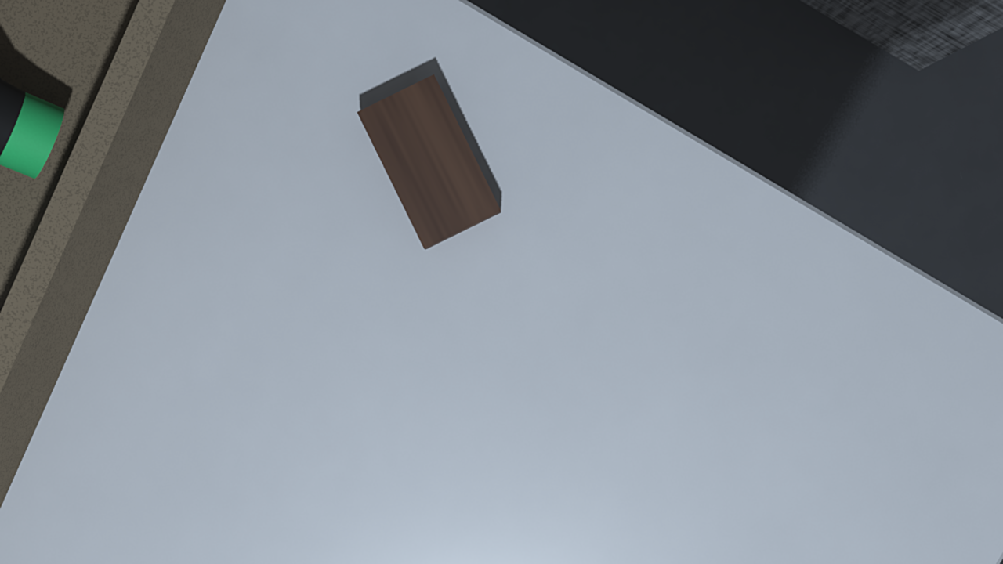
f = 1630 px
Question: How far is the block @ (429,162) from me, looking through this camera? Answer in a sentence.
Answer: I'd estimate 645 millimeters.

Question: Depth to the surface at (15,151), please. Tell me briefly.
Answer: Depth: 624 millimeters.

Question: What is the depth value of the surface at (19,221)? Answer in a sentence.
Answer: The camera is 659 millimeters from the surface at (19,221).

Question: depth from camera for the surface at (172,54)
Tell me briefly.
Answer: Around 617 millimeters.

Question: Report the depth value at the surface at (475,274). Tell me briefly.
Answer: Around 662 millimeters.

